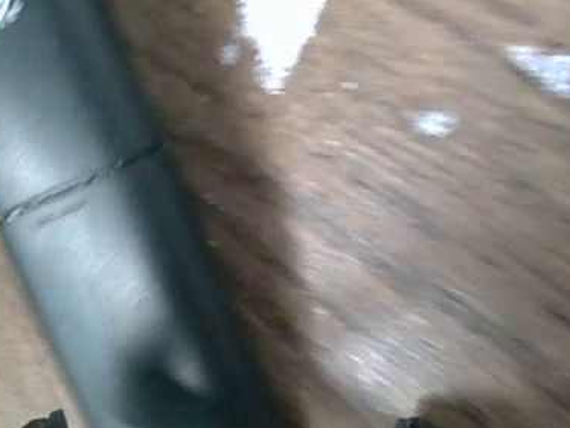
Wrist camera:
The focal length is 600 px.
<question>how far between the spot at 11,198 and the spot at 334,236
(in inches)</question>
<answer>2.2 in</answer>
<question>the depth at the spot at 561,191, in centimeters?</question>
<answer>8.1 cm</answer>
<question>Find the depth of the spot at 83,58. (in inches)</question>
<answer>3.6 in</answer>
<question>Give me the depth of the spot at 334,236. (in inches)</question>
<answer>3.9 in</answer>
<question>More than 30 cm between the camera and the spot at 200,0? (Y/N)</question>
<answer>N</answer>
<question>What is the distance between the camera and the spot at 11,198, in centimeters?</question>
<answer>9.8 cm</answer>
